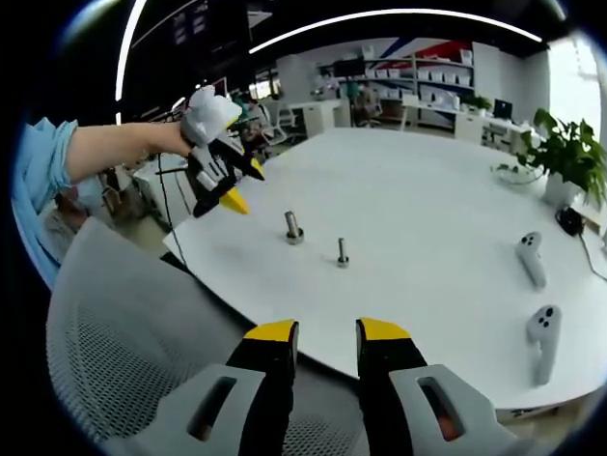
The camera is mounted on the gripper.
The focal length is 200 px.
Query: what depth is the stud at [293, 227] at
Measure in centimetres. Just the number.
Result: 39.8
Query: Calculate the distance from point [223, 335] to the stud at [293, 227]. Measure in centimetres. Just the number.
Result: 23.8
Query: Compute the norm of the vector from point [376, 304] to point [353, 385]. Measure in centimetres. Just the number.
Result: 12.6
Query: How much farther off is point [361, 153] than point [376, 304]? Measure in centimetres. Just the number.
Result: 49.4
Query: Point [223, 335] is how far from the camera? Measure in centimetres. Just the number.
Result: 27.6
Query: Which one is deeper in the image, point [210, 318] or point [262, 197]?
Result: point [262, 197]
